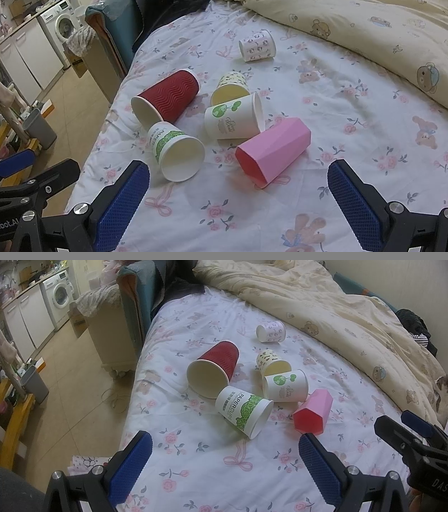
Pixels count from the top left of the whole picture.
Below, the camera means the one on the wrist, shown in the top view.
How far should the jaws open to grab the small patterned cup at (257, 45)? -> Close to 8 cm.
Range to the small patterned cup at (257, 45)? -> Somewhere near 48 cm.
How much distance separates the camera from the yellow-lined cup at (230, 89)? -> The depth is 35 cm.
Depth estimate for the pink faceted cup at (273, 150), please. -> 26 cm from the camera.
